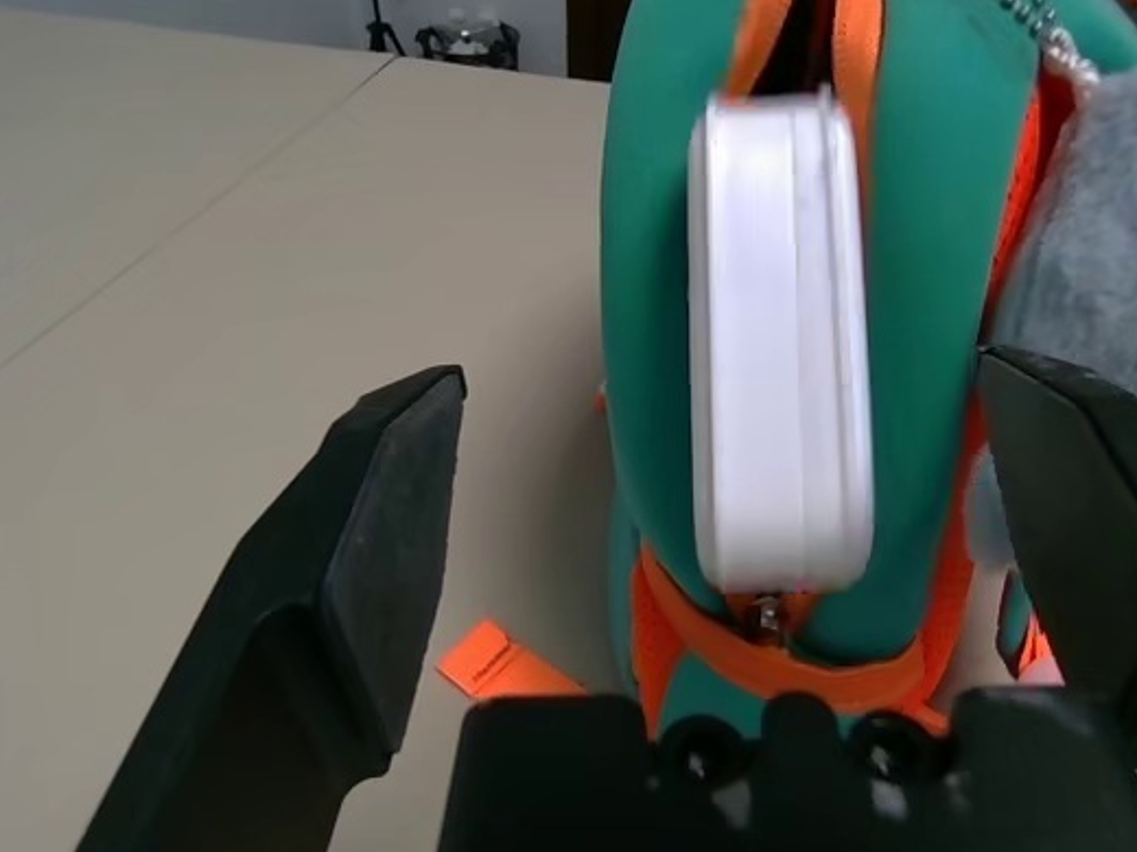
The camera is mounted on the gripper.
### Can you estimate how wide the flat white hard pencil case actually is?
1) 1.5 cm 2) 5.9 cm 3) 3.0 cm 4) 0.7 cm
3

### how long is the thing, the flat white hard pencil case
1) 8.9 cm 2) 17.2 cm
1

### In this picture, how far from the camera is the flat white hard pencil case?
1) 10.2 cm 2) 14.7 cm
2

